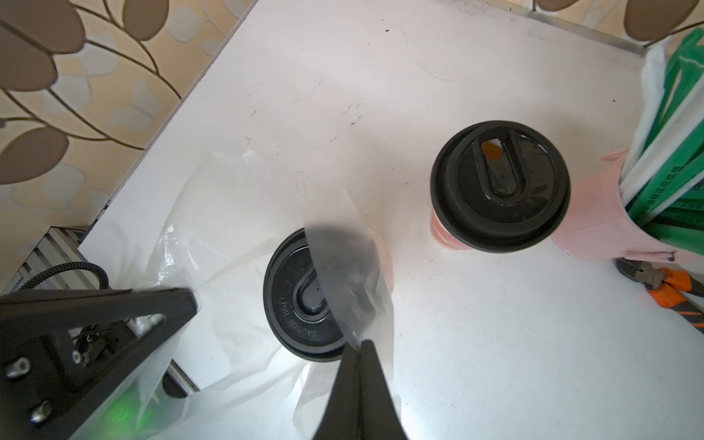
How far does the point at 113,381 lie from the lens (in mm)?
132

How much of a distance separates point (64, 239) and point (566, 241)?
79.9 centimetres

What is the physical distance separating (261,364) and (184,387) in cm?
12.0

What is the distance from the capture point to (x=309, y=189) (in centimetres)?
38.0

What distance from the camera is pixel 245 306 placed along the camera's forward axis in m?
0.355

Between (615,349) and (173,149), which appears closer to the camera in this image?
(615,349)

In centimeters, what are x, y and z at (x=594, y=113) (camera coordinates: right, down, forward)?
(32.3, -13.1, 33.6)

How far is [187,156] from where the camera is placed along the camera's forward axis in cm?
43.6

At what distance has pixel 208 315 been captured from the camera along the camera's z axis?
36.4cm

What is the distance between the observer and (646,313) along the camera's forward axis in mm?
277

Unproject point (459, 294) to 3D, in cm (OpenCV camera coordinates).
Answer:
(13.0, 9.3, 31.5)

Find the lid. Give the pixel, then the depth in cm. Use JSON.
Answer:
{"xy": [301, 301], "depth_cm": 17.3}

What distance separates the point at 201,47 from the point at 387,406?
2.226ft

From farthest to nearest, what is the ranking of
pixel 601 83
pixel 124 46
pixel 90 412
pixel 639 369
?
1. pixel 124 46
2. pixel 601 83
3. pixel 639 369
4. pixel 90 412

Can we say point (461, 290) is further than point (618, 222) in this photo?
Yes

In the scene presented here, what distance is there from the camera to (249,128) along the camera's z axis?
0.426 m

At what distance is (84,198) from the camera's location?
1.561 feet

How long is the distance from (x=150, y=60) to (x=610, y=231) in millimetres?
720
